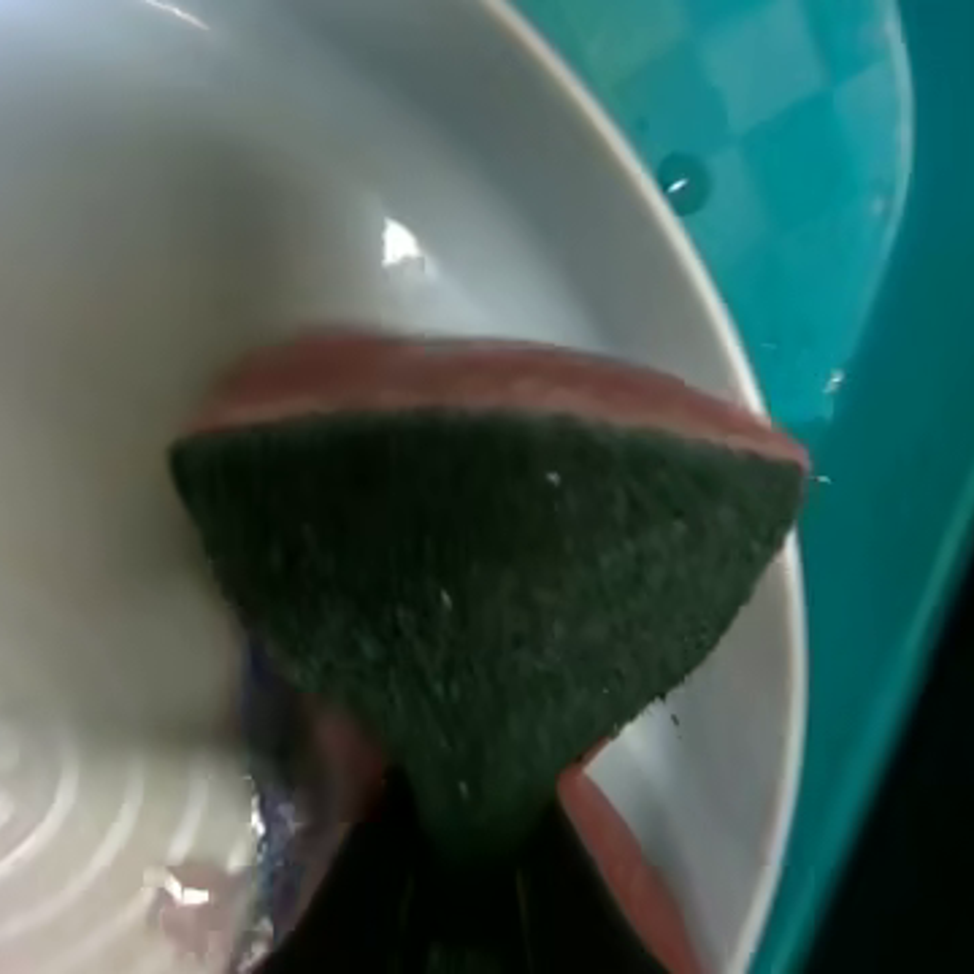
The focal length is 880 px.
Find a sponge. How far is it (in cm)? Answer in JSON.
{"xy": [496, 515], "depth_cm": 6.9}
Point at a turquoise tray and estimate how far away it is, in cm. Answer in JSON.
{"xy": [880, 139], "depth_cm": 10.1}
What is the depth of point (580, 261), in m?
0.09
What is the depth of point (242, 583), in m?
0.07
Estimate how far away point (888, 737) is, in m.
0.10
